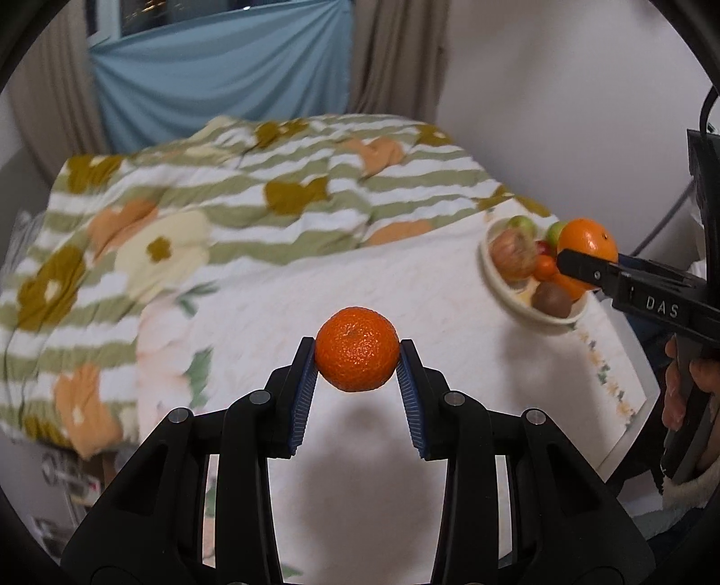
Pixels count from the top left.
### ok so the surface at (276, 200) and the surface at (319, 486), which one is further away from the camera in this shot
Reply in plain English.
Probably the surface at (276, 200).

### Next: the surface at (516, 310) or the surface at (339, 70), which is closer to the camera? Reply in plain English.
I'd say the surface at (516, 310).

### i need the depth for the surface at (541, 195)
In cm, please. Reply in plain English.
Estimated at 83.7 centimeters.

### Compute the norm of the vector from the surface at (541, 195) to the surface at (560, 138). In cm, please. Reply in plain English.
Approximately 23.8 centimeters.

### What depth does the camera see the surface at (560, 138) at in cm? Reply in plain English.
The camera is 66.9 centimeters from the surface at (560, 138).

